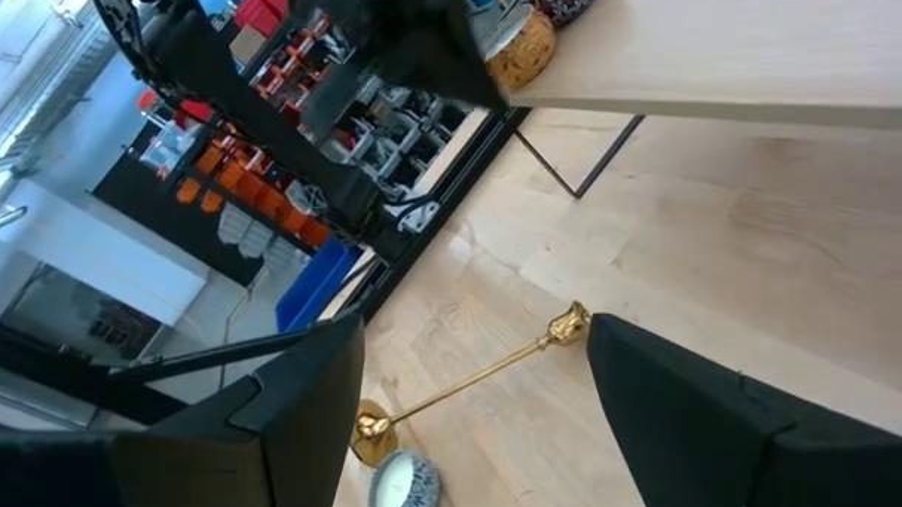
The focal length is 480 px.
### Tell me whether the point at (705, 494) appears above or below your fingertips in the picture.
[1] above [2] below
[2]

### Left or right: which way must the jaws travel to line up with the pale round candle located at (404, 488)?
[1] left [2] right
[1]

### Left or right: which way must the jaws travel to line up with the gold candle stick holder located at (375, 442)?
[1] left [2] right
[1]

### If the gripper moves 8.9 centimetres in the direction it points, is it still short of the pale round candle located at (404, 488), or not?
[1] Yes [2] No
[1]

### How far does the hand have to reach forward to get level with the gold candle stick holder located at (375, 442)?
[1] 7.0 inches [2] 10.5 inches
[2]

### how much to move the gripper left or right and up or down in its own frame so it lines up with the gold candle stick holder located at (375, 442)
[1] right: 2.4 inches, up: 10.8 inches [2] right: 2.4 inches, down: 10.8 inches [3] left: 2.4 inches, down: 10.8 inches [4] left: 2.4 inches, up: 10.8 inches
[3]

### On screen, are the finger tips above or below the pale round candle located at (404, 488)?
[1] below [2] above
[2]

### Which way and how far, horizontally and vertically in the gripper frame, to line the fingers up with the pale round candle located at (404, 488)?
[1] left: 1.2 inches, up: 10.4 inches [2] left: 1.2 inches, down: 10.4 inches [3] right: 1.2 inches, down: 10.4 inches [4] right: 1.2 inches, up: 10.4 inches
[2]

